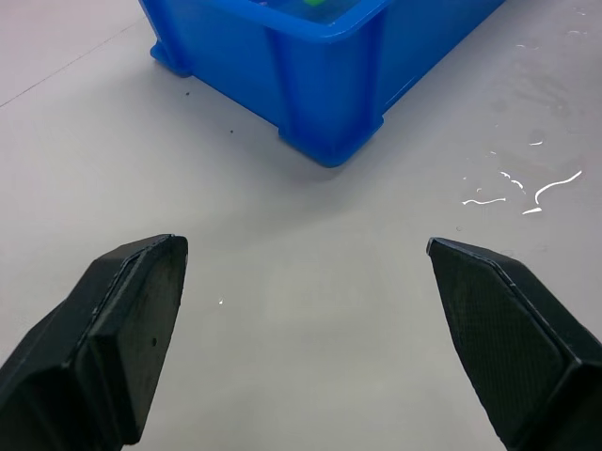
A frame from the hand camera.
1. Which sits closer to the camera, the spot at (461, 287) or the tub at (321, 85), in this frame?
the spot at (461, 287)
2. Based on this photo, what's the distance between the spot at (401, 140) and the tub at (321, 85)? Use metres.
I'd say 0.074 metres.
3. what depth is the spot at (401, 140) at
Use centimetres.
Its depth is about 21.8 centimetres.
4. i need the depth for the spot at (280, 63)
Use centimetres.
It's roughly 17.1 centimetres from the lens.
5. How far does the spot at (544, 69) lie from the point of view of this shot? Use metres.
The depth is 0.236 metres.
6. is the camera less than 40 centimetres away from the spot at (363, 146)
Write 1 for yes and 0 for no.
1
